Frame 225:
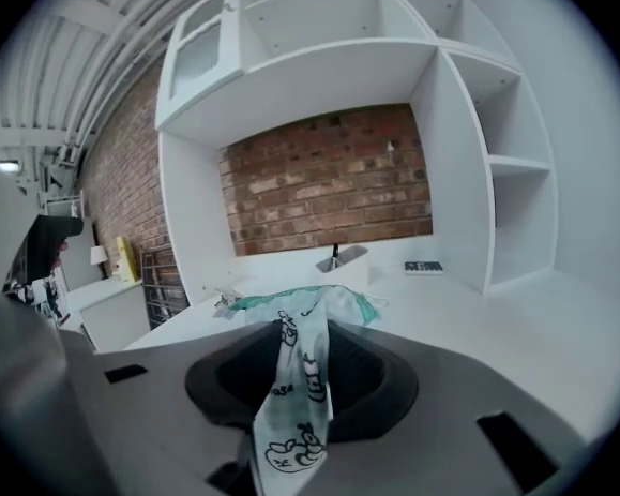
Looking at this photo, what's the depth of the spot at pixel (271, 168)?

Depth: 55.3 cm.

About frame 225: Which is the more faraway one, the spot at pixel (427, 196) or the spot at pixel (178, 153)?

I'd go with the spot at pixel (427, 196).

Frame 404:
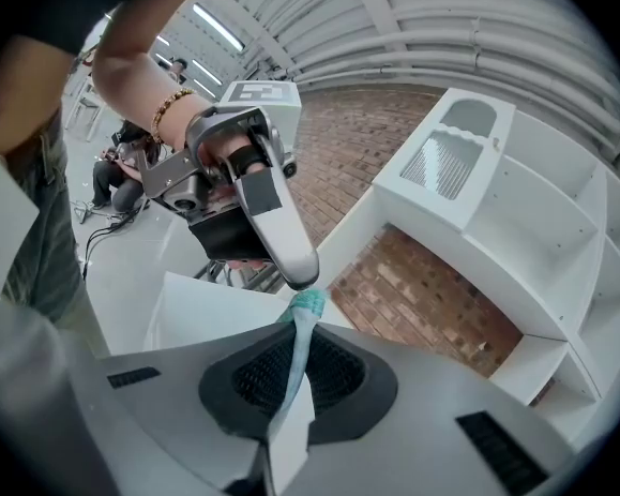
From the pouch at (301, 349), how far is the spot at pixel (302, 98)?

Roughly 279.4 cm in a straight line.

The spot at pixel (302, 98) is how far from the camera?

It's about 181.2 cm away.

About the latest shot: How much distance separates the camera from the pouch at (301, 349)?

Close to 9.2 cm.

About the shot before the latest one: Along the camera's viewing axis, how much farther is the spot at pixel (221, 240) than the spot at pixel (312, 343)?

I'd say 43.9 cm.

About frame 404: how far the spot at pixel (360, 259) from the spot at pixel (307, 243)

My estimate is 70.2 cm.

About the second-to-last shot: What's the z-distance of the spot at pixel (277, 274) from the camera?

Its depth is about 54.3 cm.

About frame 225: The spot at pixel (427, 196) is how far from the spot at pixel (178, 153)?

I get 80.9 cm.

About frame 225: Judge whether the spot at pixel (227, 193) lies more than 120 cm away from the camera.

no

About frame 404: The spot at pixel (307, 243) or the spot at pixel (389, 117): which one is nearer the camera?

The spot at pixel (307, 243), I think.

